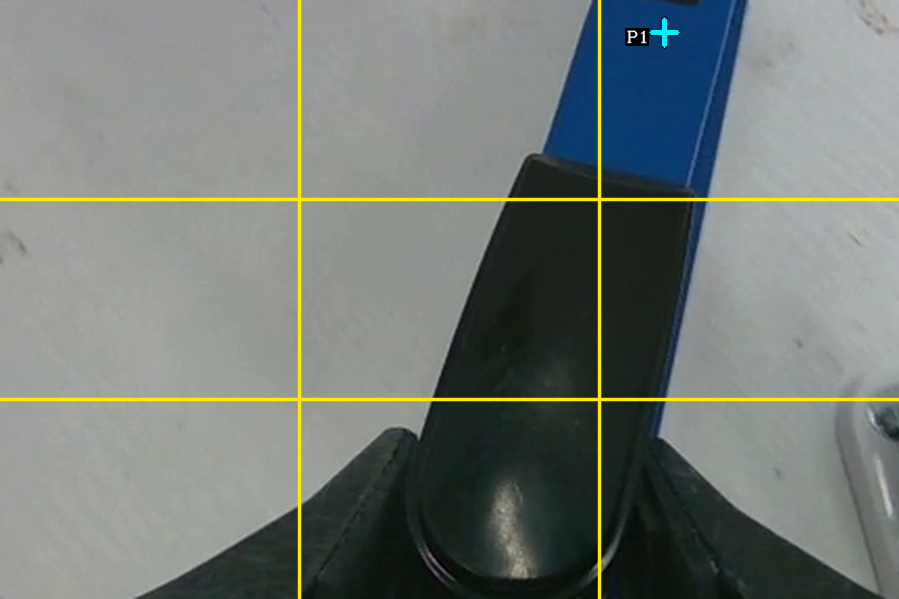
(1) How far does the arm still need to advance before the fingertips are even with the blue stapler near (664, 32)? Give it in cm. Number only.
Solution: 5.1
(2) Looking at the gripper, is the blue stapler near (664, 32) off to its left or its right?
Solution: right
